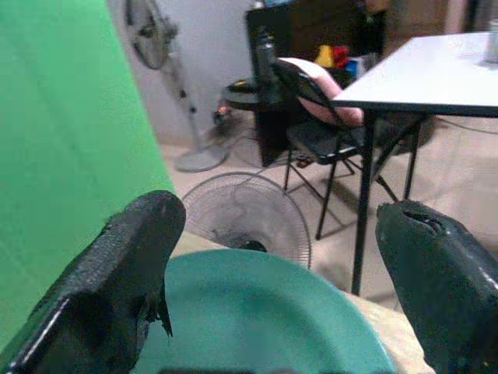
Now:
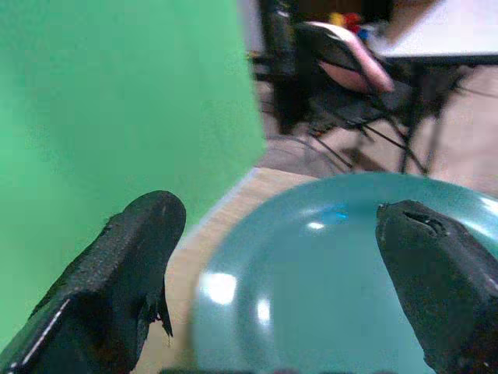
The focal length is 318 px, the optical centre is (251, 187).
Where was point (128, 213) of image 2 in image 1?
on the gripper
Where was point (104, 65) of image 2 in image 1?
out of view
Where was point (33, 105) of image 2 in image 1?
out of view
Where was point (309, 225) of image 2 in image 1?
hidden
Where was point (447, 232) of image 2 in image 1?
on the gripper
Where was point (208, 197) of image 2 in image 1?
hidden
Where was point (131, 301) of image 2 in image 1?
on the gripper
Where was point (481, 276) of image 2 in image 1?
on the gripper
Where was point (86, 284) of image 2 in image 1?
on the gripper
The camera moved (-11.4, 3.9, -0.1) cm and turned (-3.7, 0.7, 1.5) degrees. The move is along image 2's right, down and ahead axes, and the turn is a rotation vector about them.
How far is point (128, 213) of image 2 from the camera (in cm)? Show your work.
In image 1: it moves with the camera, so can't triangulate
Depth by eye ≈ 8.0 cm
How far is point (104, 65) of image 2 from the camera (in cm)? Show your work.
In image 1: out of view, so can't triangulate
Depth by eye ≈ 20.7 cm
